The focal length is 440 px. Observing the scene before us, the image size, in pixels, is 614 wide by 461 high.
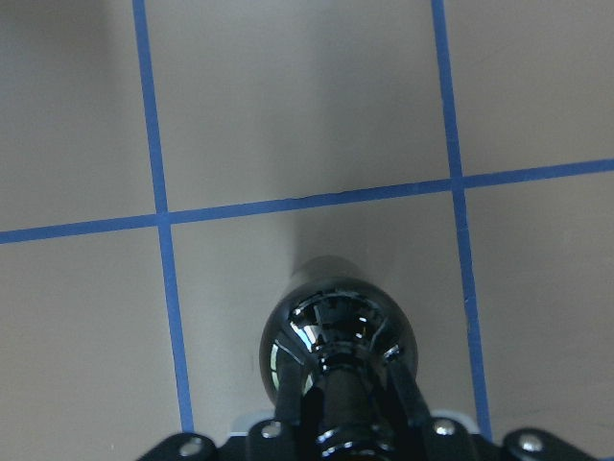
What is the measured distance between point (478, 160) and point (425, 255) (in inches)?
3.45

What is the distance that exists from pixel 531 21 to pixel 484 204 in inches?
5.97

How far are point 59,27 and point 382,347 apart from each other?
0.365m

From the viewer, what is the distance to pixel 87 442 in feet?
1.205

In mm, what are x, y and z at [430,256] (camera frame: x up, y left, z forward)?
(-22, -97, 360)

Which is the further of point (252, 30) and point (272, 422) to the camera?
point (252, 30)

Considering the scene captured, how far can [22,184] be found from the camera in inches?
14.37

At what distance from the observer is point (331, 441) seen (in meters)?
0.115

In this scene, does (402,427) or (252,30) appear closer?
(402,427)

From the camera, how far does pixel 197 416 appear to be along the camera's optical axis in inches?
14.38

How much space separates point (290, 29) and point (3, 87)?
0.241 m

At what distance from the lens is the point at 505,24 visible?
14.03 inches

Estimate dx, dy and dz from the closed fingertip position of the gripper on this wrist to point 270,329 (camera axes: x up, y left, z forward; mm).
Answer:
(12, 31, 44)

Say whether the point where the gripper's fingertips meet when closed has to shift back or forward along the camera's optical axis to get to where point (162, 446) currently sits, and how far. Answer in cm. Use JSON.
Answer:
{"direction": "back", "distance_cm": 5.4}

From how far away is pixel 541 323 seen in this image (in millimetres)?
359

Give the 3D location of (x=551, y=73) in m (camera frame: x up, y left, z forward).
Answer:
(0.126, -0.193, 0.356)

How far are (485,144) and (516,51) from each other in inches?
3.10

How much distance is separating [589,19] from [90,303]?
18.37 inches

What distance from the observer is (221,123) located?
0.361 metres

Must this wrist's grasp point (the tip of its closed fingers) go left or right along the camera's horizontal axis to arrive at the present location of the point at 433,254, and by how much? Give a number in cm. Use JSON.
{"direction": "right", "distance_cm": 8.7}

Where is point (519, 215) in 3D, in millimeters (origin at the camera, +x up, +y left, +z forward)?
(11, -168, 358)

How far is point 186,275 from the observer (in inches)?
14.33

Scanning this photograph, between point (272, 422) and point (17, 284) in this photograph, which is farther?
point (17, 284)

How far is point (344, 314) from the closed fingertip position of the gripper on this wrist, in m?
0.039

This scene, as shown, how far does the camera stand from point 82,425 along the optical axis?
1.205ft
